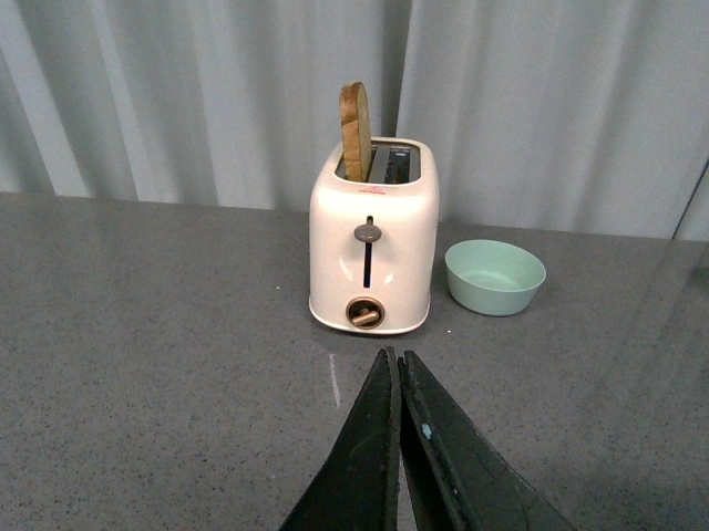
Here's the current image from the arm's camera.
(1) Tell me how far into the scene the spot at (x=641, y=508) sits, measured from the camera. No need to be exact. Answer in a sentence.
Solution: The camera is separated from the spot at (x=641, y=508) by 13in.
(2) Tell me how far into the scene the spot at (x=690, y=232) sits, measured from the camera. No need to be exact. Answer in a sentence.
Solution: The camera is separated from the spot at (x=690, y=232) by 28in.
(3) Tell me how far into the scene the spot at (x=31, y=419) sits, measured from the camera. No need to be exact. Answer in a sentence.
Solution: The camera is separated from the spot at (x=31, y=419) by 15in.
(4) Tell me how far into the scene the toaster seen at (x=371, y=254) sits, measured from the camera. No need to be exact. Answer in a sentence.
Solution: The camera is separated from the toaster seen at (x=371, y=254) by 16in.
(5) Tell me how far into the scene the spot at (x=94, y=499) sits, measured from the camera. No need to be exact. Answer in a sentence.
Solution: The camera is separated from the spot at (x=94, y=499) by 13in.
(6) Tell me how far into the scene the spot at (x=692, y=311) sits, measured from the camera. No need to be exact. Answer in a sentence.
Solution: The camera is separated from the spot at (x=692, y=311) by 21in.
